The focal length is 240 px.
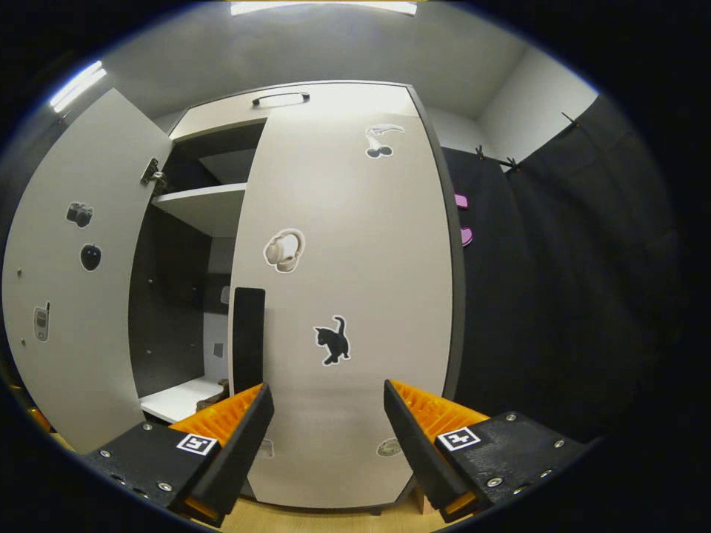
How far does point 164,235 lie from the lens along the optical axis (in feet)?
1.198

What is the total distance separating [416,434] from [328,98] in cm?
52.8

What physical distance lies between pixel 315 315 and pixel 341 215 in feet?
0.428

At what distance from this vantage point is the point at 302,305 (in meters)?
0.238

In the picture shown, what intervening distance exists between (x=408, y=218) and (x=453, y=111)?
2.117 metres

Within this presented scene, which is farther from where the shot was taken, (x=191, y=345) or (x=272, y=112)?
(x=191, y=345)

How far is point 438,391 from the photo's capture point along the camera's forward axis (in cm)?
22.6

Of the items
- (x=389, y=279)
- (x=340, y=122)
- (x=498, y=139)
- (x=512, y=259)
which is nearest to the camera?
(x=389, y=279)

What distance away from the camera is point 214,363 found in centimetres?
51.3

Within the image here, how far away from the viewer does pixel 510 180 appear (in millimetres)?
835

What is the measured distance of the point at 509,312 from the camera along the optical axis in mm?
688

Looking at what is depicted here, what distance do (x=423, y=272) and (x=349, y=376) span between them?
0.149 m

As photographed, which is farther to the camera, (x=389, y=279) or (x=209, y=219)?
(x=209, y=219)

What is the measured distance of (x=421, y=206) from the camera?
0.272 meters

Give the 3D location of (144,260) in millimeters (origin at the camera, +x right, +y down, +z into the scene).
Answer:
(-384, -17, 304)

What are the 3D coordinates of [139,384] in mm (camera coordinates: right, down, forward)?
(-396, 257, 245)

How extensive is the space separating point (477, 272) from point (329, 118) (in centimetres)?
69.2

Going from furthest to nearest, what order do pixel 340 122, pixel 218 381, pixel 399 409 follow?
pixel 218 381 → pixel 340 122 → pixel 399 409

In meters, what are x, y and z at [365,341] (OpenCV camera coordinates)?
(0.012, 0.088, 0.233)

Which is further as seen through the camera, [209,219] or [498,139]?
[498,139]

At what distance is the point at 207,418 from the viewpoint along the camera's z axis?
0.258 ft

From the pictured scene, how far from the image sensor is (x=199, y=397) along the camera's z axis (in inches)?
13.82

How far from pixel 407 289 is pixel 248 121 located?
1.388ft
